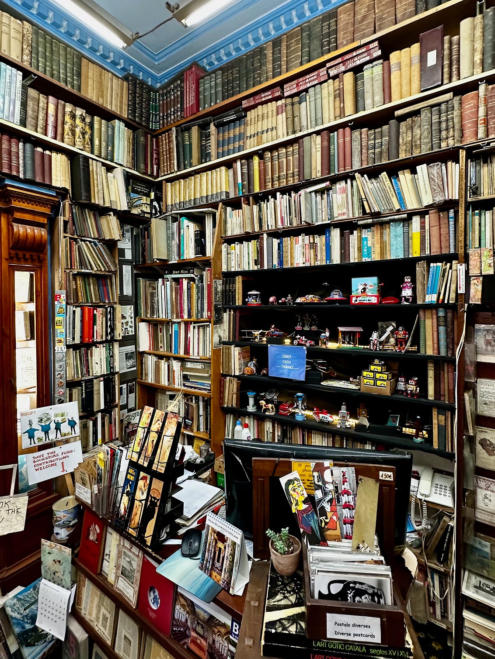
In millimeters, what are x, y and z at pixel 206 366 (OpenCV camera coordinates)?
(-354, 303, 2975)

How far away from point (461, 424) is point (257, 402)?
1438mm

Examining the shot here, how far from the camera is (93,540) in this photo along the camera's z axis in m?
1.62

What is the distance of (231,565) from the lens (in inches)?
44.3

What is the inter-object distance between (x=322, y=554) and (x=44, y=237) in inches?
99.8

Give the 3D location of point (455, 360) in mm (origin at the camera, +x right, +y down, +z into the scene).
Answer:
(1108, 155, 1813)

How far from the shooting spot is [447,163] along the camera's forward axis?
1.79 meters

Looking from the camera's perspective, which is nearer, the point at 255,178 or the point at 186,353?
the point at 255,178

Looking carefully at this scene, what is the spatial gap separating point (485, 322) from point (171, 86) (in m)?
3.22

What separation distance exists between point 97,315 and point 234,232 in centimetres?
131

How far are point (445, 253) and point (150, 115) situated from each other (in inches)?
115

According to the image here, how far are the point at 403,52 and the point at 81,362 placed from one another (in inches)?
120

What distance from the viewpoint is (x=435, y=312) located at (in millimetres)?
1900

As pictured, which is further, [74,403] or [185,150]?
[185,150]

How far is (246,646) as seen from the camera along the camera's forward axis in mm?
844

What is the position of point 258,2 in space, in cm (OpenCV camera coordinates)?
(9, -251, 240)

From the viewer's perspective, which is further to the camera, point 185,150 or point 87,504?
point 185,150

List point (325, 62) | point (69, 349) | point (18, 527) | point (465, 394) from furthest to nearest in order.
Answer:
point (69, 349) > point (325, 62) > point (465, 394) > point (18, 527)

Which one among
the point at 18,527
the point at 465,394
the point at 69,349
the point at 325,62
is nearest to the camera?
the point at 18,527

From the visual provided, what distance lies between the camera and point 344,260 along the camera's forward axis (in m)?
2.19

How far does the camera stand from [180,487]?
1577 mm

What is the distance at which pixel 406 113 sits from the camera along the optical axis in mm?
1943

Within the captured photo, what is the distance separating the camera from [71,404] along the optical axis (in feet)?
6.81
